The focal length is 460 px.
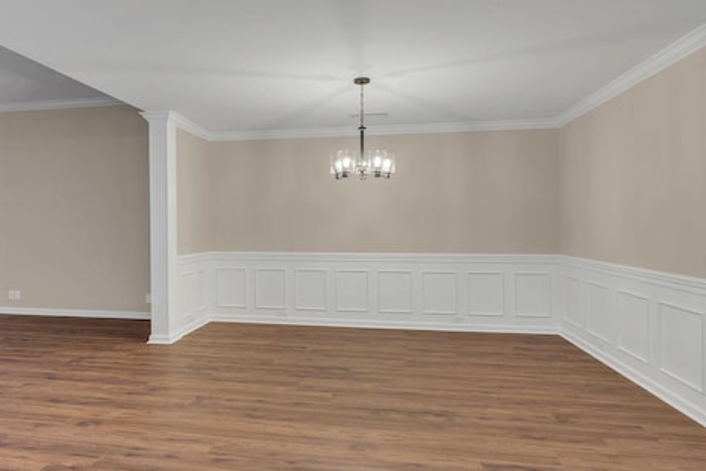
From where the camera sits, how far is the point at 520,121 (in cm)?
589

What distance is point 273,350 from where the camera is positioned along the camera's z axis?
4879mm

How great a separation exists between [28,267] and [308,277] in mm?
4002

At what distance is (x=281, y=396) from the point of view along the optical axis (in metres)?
3.60

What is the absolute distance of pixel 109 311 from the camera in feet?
19.9

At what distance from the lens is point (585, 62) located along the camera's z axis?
3.88 m

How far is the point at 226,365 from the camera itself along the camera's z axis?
431cm

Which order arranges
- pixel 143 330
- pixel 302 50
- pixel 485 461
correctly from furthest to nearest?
pixel 143 330 → pixel 302 50 → pixel 485 461

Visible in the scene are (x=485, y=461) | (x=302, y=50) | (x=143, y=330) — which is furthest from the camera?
(x=143, y=330)

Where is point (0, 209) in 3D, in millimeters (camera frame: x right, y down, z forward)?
(-5053, -367, 6067)

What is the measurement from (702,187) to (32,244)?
742 cm

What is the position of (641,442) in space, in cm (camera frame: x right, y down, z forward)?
(174, 127, 303)

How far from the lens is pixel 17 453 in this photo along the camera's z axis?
8.29 ft

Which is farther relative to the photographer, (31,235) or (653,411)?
(31,235)

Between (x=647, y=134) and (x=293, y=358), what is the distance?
12.2ft

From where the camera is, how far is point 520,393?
12.6 feet

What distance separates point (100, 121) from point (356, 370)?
485cm

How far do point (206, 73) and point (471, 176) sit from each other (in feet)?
11.8

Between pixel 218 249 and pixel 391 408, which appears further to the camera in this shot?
pixel 218 249

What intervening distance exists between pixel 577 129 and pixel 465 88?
1.63 meters

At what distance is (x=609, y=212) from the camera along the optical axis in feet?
15.2

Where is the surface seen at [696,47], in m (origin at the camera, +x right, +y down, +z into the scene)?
(2.33, -1.29, 3.39)

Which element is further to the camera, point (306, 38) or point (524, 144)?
point (524, 144)
